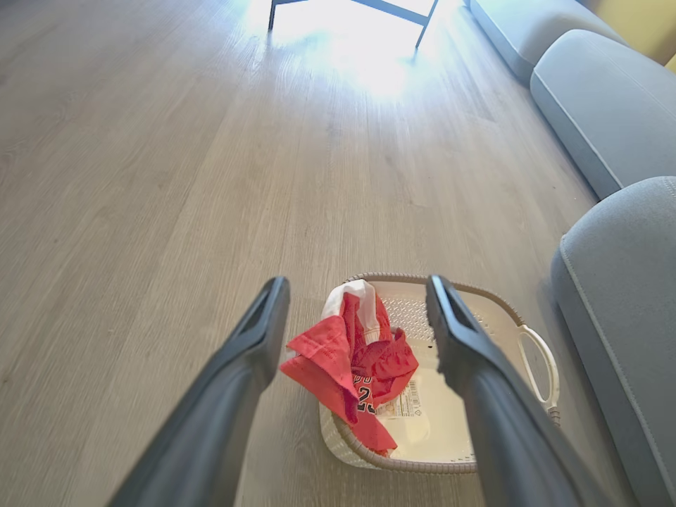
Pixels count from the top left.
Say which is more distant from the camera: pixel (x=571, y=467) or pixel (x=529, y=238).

pixel (x=529, y=238)

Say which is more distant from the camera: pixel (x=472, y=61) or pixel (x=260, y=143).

pixel (x=472, y=61)

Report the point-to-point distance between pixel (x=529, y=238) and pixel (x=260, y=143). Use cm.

72.3

